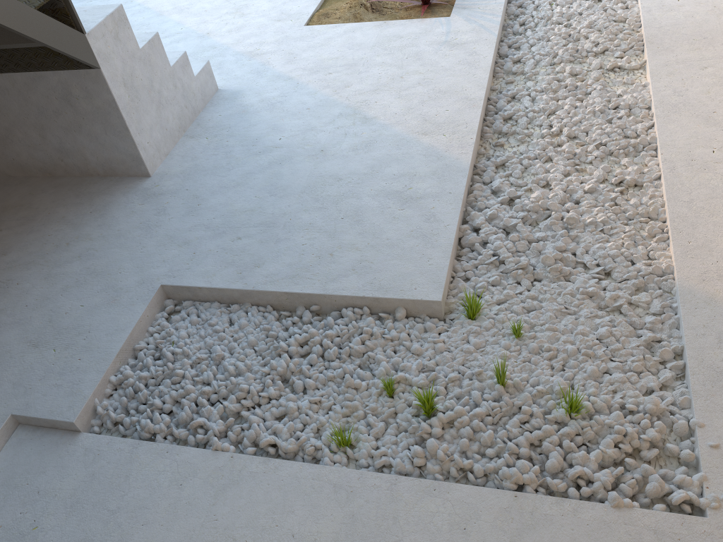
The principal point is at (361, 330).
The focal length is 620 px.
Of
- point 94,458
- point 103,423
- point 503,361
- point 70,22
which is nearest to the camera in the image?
point 503,361

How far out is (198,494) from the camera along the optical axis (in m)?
1.99

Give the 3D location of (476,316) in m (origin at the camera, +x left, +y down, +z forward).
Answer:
(-0.43, -0.05, 2.35)

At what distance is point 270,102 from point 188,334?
68.4 inches

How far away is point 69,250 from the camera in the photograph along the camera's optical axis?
2.91 meters

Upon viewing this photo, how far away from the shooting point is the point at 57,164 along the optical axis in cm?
334

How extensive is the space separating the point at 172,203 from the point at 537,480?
2.16m

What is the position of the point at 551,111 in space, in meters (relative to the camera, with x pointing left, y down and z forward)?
(-1.00, -1.15, 3.29)

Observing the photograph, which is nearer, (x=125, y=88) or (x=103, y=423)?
(x=103, y=423)

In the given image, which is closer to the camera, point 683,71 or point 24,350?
point 24,350

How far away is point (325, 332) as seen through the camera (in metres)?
2.36

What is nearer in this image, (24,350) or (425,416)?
(425,416)

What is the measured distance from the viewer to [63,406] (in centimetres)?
225

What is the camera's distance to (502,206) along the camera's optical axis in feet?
9.03

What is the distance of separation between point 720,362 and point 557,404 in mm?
542

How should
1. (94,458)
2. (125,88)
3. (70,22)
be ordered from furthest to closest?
(125,88)
(70,22)
(94,458)

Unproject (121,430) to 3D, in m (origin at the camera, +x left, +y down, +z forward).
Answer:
(0.86, 0.36, 2.24)

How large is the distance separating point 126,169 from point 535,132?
2116 millimetres

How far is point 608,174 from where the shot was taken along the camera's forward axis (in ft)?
9.40

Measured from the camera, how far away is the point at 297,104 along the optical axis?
11.6 ft

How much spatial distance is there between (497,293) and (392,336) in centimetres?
45

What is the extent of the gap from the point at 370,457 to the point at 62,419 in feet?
3.63

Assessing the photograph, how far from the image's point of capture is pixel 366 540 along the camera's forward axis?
1.80 metres
